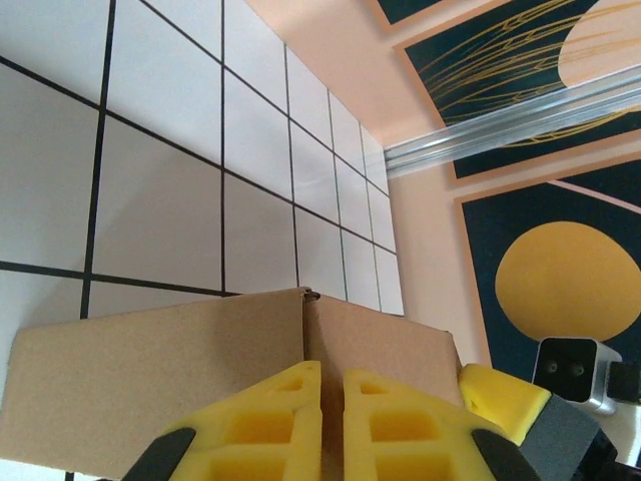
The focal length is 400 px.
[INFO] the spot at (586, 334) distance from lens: 21.0 inches.
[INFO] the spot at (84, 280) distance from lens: 8.1 inches.
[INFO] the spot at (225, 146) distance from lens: 12.8 inches.
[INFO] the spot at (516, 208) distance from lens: 24.0 inches.
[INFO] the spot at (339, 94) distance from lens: 21.7 inches.
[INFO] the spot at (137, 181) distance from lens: 9.6 inches.
